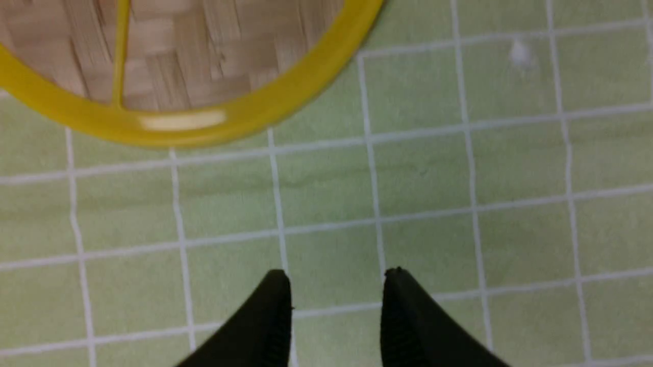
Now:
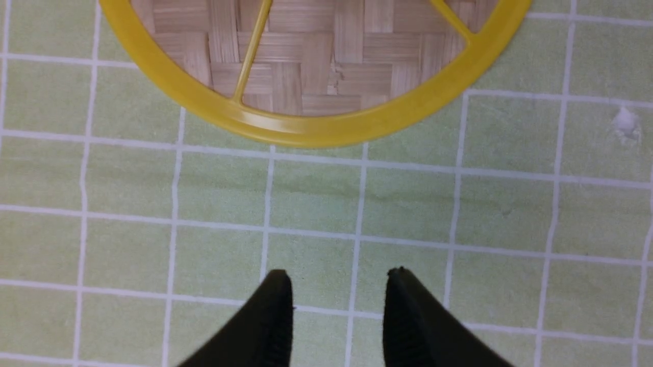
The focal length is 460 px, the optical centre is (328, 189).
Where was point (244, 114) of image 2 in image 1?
[129, 120]
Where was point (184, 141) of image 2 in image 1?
[76, 165]
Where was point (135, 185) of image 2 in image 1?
[30, 223]
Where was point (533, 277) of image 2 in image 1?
[466, 232]
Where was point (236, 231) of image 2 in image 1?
[150, 249]
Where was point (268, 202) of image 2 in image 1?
[178, 211]
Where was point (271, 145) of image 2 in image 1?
[170, 149]
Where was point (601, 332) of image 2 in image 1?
[546, 273]
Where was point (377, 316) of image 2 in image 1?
[318, 306]
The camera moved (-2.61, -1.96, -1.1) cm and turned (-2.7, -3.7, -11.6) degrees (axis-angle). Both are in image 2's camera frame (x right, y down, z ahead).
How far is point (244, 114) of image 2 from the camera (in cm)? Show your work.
Same point in image 1: (129, 120)
Lens distortion: small
Corrected for the turn = (129, 120) rotated by (2.7, 3.7, 11.6) degrees = (181, 65)
Shift in x = 181 − 244 = -63 px
Pixels from centre = 181 − 328 = -147 px
Depth = (focal length × move right − pixels from centre × move ahead) ÷ shift = (460 × (-2.61) − (-147) × (-1.1)) ÷ (-63) = (-1200.6 − 161.7) ÷ (-63) = -1362.3 ÷ (-63) = 21.6 cm
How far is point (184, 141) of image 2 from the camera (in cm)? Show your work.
Same point in image 1: (76, 165)
Lens distortion: small
Corrected for the turn = (76, 165) rotated by (2.7, 3.7, 11.6) degrees = (124, 98)
Shift in x = 124 − 184 = -60 px
Pixels from centre = 124 − 328 = -204 px
Depth = (focal length × move right − pixels from centre × move ahead) ÷ shift = (460 × (-2.61) − (-204) × (-1.1)) ÷ (-60) = (-1200.6 − 224.4) ÷ (-60) = -1425 ÷ (-60) = 23.8 cm
